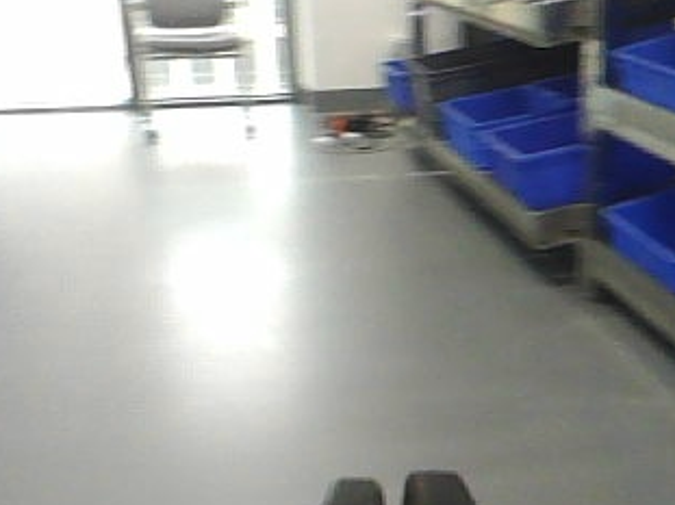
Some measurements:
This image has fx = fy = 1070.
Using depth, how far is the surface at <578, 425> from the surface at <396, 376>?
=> about 1.5 feet
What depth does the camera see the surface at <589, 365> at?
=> about 7.6 feet
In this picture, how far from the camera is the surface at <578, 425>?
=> about 6.8 feet
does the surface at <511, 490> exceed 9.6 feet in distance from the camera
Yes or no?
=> no
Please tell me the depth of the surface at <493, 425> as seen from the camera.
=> about 6.9 feet
